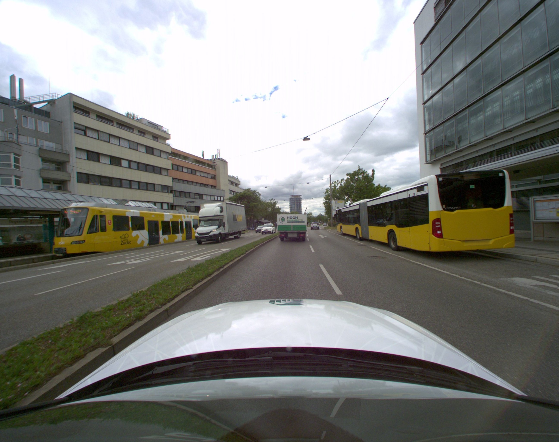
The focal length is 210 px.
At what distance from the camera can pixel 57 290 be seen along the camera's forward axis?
5.41 metres

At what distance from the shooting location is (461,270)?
612 centimetres

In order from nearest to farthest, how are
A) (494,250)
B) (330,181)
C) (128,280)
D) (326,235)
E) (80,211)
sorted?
1. (128,280)
2. (494,250)
3. (80,211)
4. (326,235)
5. (330,181)

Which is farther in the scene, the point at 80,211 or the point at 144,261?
the point at 80,211

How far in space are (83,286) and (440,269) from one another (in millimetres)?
10241

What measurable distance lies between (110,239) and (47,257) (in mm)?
3252

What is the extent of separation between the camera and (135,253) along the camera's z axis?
44.1 ft

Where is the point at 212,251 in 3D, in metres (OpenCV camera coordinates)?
(-4.05, 1.78, 12.02)

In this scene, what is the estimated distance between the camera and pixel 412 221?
845 cm

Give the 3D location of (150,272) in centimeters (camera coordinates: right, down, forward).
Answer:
(-448, 174, 704)

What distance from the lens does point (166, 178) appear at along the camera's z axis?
47.0 meters

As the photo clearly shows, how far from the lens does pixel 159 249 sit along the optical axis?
16067 millimetres

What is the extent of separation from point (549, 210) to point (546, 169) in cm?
253

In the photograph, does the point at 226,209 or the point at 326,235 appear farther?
the point at 326,235

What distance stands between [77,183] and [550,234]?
5019 centimetres

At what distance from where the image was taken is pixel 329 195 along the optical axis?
44.7 metres

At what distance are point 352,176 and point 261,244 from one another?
54.5 ft

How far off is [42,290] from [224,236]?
13.3 m

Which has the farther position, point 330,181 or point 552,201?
point 330,181

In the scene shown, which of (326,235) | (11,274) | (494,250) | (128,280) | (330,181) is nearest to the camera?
(128,280)

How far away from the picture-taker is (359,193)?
24447 mm

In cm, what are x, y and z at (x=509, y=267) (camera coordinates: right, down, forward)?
(656, 136, 606)

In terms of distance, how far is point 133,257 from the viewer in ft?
37.8
